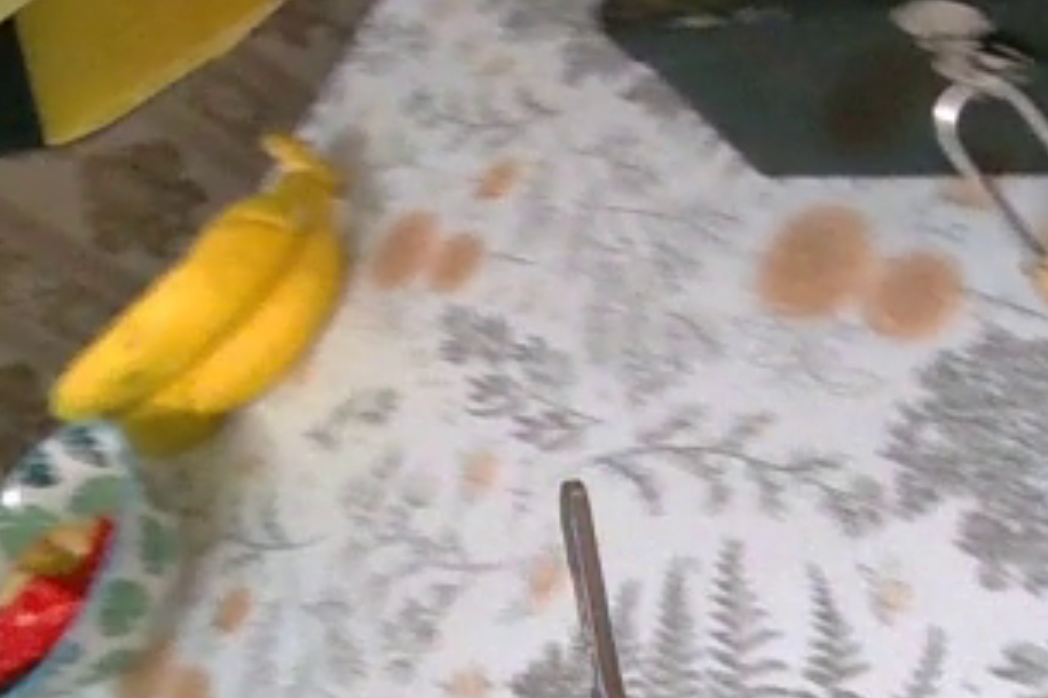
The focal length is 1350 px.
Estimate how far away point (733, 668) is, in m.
0.373
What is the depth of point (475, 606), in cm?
44.8
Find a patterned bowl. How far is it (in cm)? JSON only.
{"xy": [77, 476], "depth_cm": 58.0}
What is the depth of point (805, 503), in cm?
38.2
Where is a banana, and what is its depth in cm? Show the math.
Pixel: (245, 252)
Edges: (94, 418), (319, 158)
Size in pixels = sqrt((319 - 94)^2 + (418 - 158)^2) = 344 px
Real size ≈ 15.2 cm
Depth = focal length * real size / size in pixels = 1350 * 15.2 / 344 = 59.7 cm
